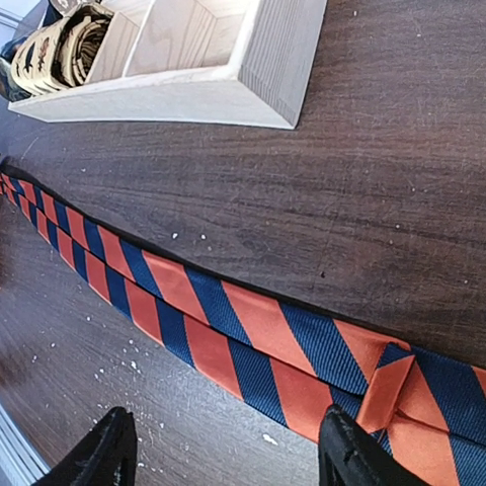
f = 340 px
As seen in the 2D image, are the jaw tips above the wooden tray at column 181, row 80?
no
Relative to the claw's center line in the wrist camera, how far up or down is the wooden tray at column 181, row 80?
up by 0.095 metres
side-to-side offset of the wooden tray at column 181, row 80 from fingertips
left by 0.018 metres
